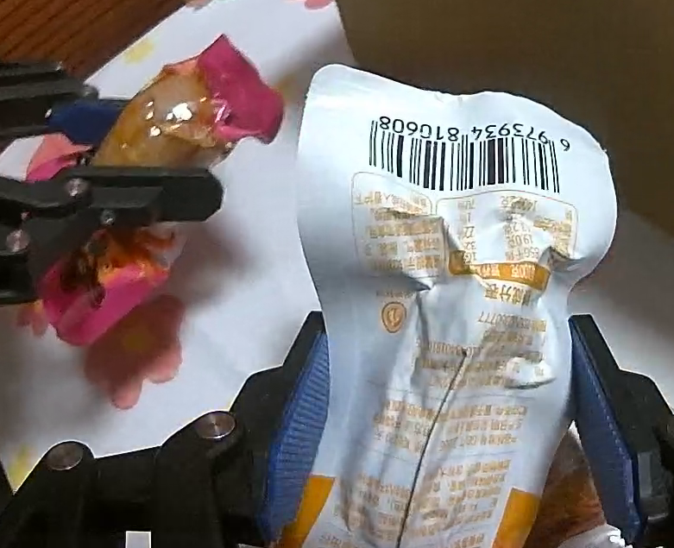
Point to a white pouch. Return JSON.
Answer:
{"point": [453, 305]}
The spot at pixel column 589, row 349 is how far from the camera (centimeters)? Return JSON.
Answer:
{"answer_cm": 9.5}
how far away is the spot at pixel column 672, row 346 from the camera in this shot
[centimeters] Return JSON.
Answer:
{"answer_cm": 15.2}
